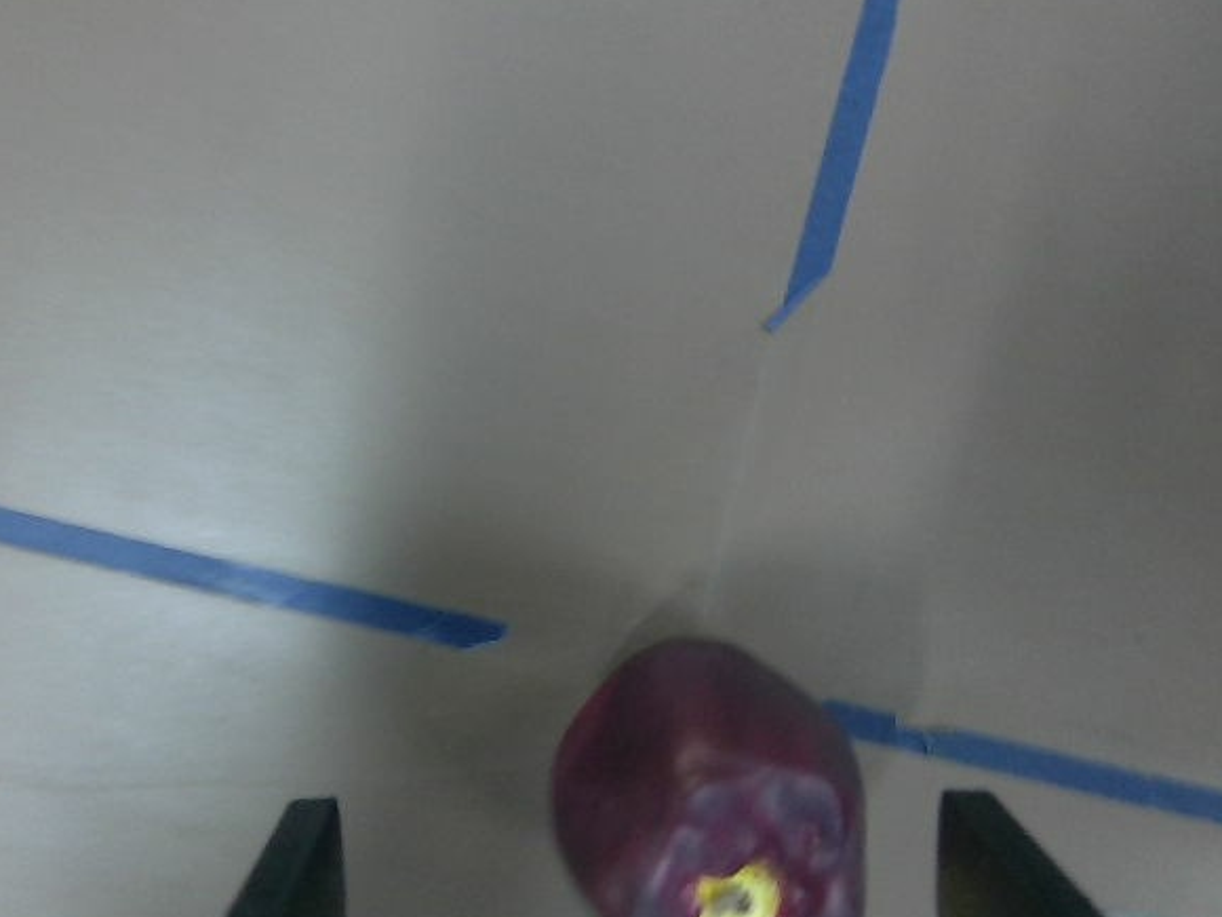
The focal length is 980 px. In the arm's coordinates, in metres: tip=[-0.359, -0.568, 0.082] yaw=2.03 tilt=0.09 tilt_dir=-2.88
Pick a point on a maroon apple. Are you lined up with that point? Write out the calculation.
Maroon apple: pixel (708, 806)
Going straight down, the gripper lands at: (608, 701)
Error right in the image ~ 0.018 m
Error up in the image ~ -0.013 m
Image right, in the arm's axes = (cos(yaw), sin(yaw)) = (cos(2.03), sin(2.03)) = (-0.443, 0.896)
Image up, in the arm's axes = (-sin(yaw), cos(yaw)) = (-0.896, -0.443)
Move = error right * image right + error up * image up = 0.018 * (-0.443, 0.896) + (-0.013) * (-0.896, -0.443) = (0.004, 0.022) m
Target = tip + move = (-0.359, -0.568) + (0.004, 0.022) = (-0.355, -0.546) m
Length of the move = sqrt(0.004**2 + 0.022**2) = 0.022 m
Lined up (within 0.02 m)? 0.022 >= 0.02, so no
